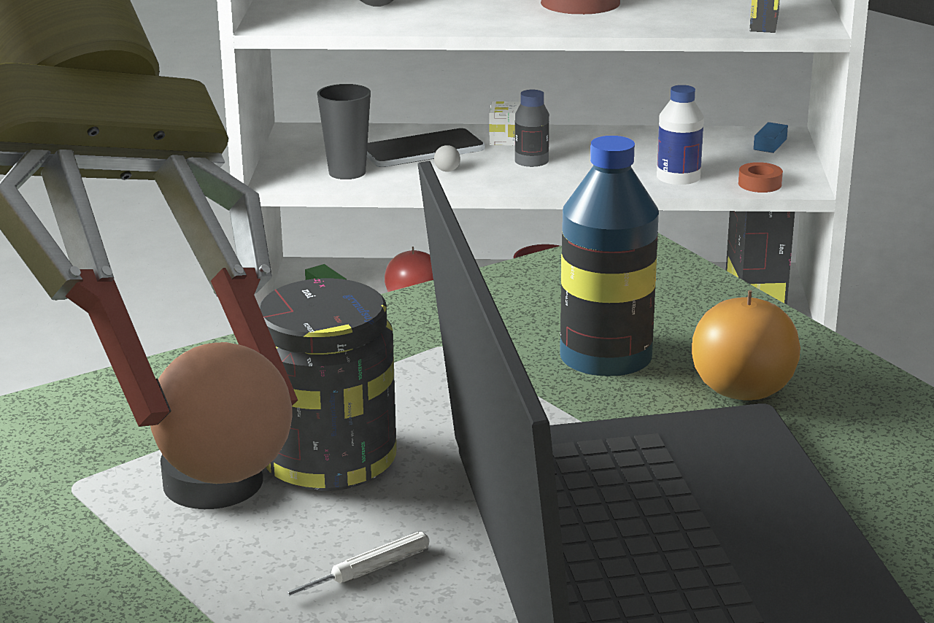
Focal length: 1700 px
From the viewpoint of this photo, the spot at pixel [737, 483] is 106 cm away.
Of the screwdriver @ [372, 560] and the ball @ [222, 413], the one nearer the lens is the ball.
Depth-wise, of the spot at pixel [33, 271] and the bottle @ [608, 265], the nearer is the spot at pixel [33, 271].
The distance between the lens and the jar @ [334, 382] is 104 cm.
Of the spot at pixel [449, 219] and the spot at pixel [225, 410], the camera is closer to the spot at pixel [225, 410].
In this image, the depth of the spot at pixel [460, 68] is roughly 449 cm.
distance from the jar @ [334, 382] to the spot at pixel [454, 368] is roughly 7 cm
